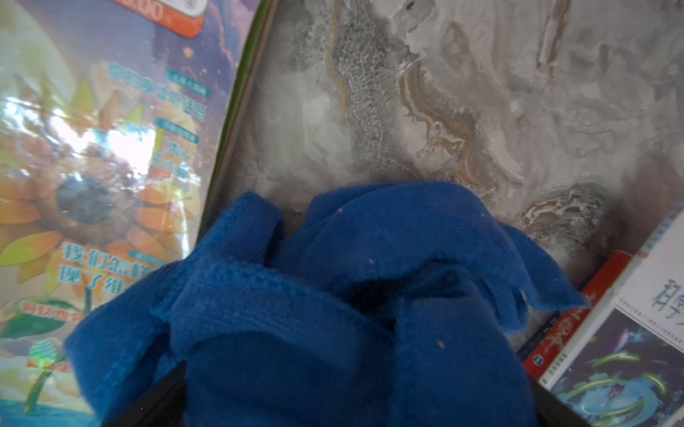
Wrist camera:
which one closer to camera, the point at column 469, row 101 or the point at column 337, row 32?
the point at column 337, row 32
How much distance lies between the point at column 408, row 19 and the point at column 463, row 173, point to point?
about 8.6 cm
Guess how far the point at column 408, row 19 is from the lens.
about 12.0 cm
Distance of the point at column 463, row 173 from the lens?
about 15.1 cm
What is the range offset of the point at column 312, row 148 behind the point at column 245, row 55?
about 2.8 cm
